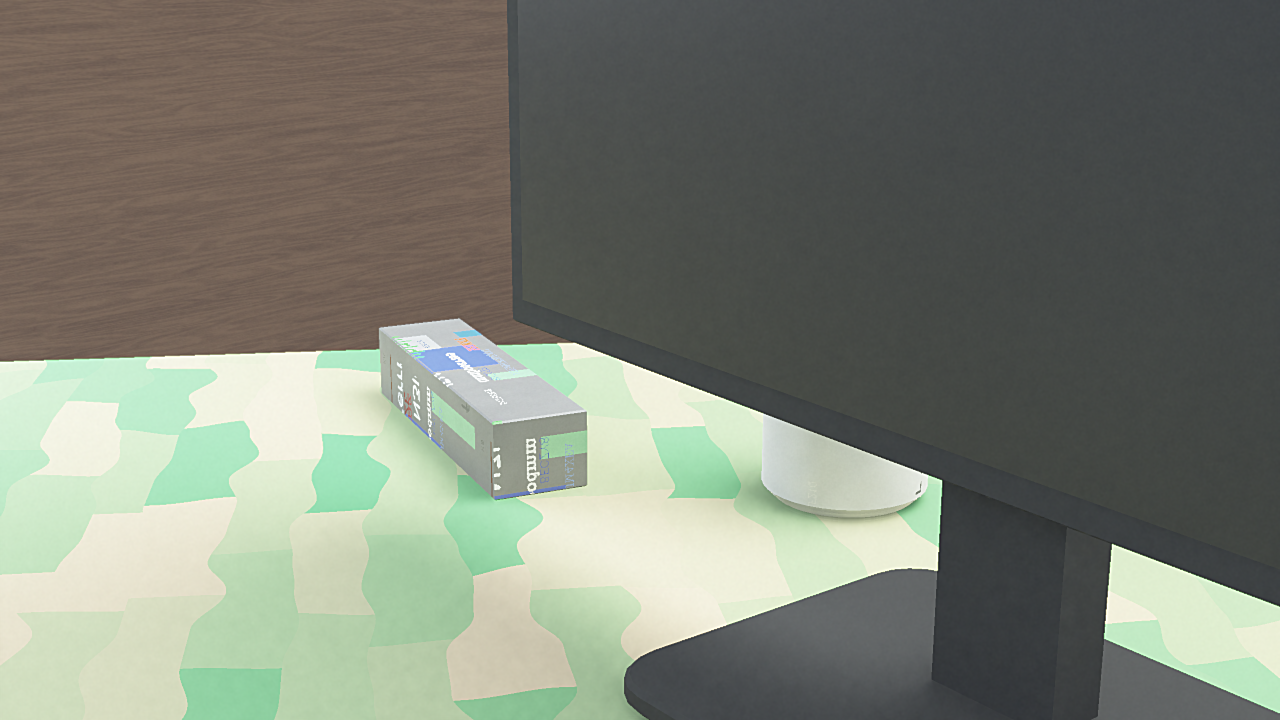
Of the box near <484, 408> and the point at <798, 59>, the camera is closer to the point at <798, 59>.
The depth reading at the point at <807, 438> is 81.1 cm.
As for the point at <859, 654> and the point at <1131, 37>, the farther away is the point at <859, 654>.
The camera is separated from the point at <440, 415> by 90.3 cm.
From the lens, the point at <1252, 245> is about 49.4 cm away.
